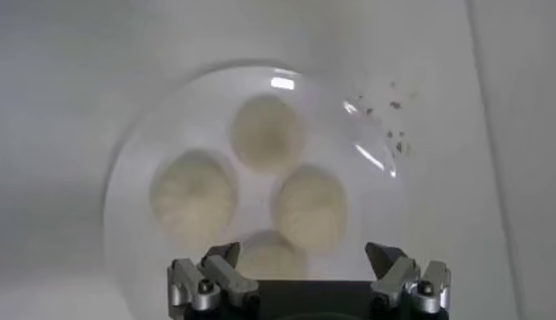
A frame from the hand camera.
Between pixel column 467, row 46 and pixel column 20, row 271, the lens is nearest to pixel column 20, row 271.
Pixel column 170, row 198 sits 33.7 cm from the camera.
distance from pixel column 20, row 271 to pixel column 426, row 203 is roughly 43.6 cm
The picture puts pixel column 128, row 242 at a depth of 31.4 cm.
